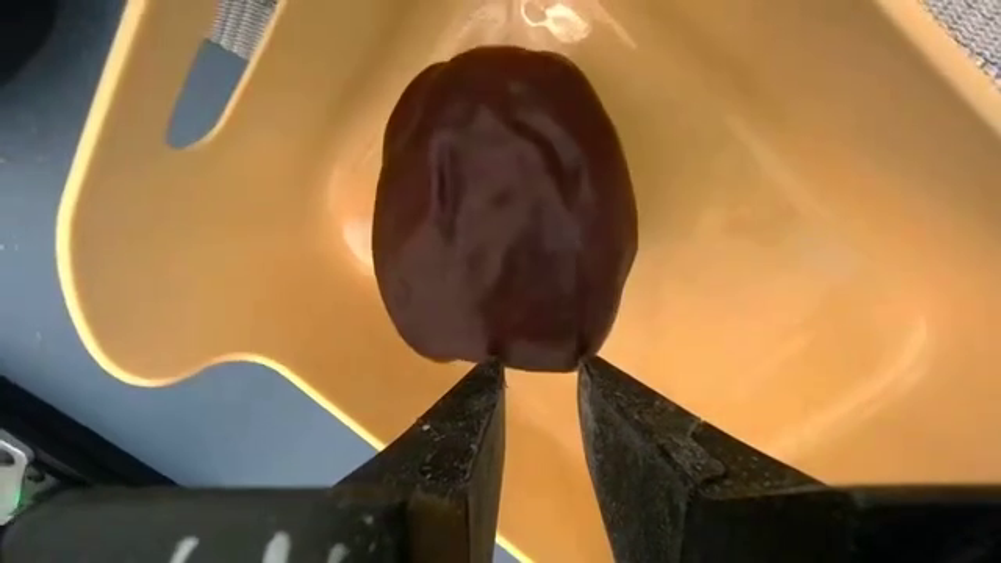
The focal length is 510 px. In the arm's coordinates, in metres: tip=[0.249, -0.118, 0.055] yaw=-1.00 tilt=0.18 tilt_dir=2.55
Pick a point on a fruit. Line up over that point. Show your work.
Fruit: pixel (504, 227)
Where the gripper would land: (551, 372)
Offset right in the picture ≈ -0.011 m
Offset up in the picture ≈ 0.031 m
Picture right, in the arm's axes = (cos(yaw), sin(yaw)) = (cos(-1.00), sin(-1.00)) = (0.540, -0.841)
Picture up, in the arm's axes = (-sin(yaw), cos(yaw)) = (0.841, 0.540)
Move = offset right * picture right + offset up * picture up = -0.011 * (0.540, -0.841) + 0.031 * (0.841, 0.540) = (0.020, 0.026) m
Goal = tip + move = (0.249, -0.118) + (0.020, 0.026) = (0.269, -0.092) m
Distance to move = sqrt(0.020^2 + 0.026^2) = 0.033 m
Lined up already (within 0.02 m)? 0.033 >= 0.02, so no
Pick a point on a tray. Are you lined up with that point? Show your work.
Tray: pixel (814, 235)
Where the gripper would land: (551, 372)
Offset right in the picture ≈ 0.069 m
Offset up in the picture ≈ 0.017 m
Picture right, in the arm's axes = (cos(yaw), sin(yaw)) = (cos(-1.00), sin(-1.00)) = (0.540, -0.841)
Picture up, in the arm's axes = (-sin(yaw), cos(yaw)) = (0.841, 0.540)
Move = offset right * picture right + offset up * picture up = 0.069 * (0.540, -0.841) + 0.017 * (0.841, 0.540) = (0.052, -0.049) m
Goal = tip + move = (0.249, -0.118) + (0.052, -0.049) = (0.301, -0.167) m
Distance to move = sqrt(0.052^2 + (-0.049)^2) = 0.071 m
Lined up (within 0.02 m)? 0.071 >= 0.02, so no
